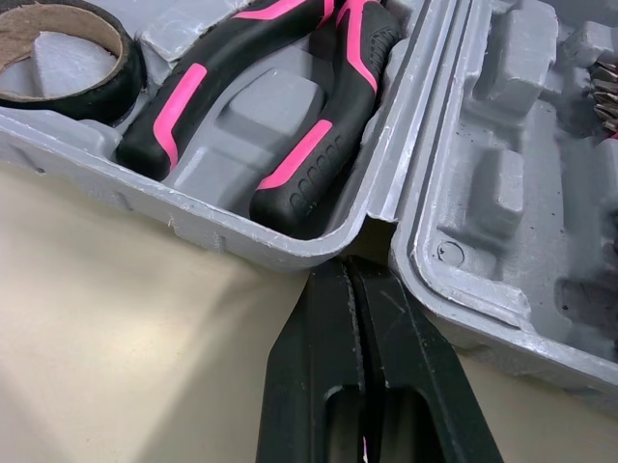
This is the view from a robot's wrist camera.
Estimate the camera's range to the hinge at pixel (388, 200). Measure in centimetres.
8 cm

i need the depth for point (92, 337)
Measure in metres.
0.08 m

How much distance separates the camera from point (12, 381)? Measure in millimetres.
73 mm

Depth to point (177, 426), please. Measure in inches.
3 in

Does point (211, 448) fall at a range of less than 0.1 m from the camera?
Yes

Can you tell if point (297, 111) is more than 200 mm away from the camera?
No

